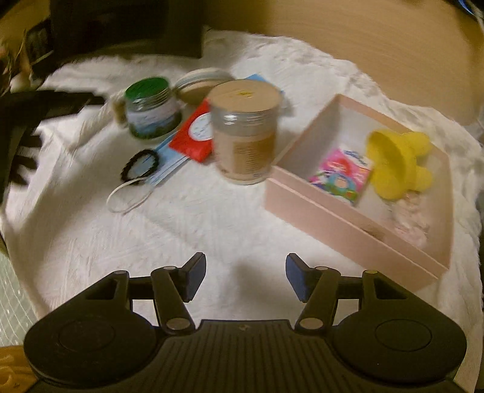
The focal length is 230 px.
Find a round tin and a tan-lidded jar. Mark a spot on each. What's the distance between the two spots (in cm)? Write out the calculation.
Round tin: pixel (199, 88), depth: about 30.1 cm
Tan-lidded jar: pixel (245, 129), depth: about 21.4 cm
Difference in the image plane: about 12.6 cm
Depth difference = 30.1 - 21.4 = 8.7 cm
Distance = sqrt(difference in the image plane^2 + depth difference^2) = sqrt(12.6^2 + 8.7^2) = 15.3 cm
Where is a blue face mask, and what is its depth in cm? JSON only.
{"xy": [165, 164], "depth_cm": 30.5}
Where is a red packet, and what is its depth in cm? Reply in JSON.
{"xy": [193, 133], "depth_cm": 29.2}
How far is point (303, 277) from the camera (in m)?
0.097
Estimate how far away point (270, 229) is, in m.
0.257
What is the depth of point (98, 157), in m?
0.322
